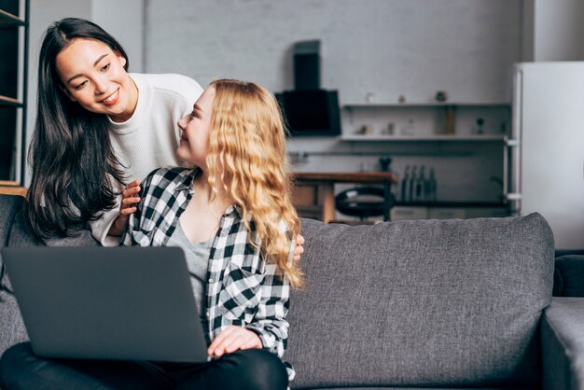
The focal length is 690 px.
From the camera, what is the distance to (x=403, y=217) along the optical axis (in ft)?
24.1

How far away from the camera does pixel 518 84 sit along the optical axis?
498cm

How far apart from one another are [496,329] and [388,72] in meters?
6.57

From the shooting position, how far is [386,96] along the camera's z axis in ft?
26.0

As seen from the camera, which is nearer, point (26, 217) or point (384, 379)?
point (384, 379)

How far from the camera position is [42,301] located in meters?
1.27

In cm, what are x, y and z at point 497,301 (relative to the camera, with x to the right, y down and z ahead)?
(49, 25, 164)

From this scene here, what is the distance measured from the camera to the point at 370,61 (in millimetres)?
7965

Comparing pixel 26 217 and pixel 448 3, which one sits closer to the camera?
pixel 26 217

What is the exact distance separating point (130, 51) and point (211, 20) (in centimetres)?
117

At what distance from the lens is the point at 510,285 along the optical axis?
5.43 ft

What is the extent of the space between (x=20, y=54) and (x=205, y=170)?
4692mm

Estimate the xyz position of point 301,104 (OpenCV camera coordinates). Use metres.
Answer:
(0.11, -1.03, 7.87)

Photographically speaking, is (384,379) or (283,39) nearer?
(384,379)

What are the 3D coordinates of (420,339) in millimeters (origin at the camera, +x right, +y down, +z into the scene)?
(304, 341, 1642)

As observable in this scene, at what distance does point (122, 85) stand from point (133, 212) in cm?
43

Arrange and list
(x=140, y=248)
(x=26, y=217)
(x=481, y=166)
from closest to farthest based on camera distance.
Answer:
1. (x=140, y=248)
2. (x=26, y=217)
3. (x=481, y=166)

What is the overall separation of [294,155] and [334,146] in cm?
49

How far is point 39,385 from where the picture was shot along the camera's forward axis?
4.31ft

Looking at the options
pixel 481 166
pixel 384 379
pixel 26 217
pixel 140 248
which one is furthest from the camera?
pixel 481 166

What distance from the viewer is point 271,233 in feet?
4.93

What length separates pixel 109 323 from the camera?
48.1 inches

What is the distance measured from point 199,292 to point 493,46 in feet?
22.6
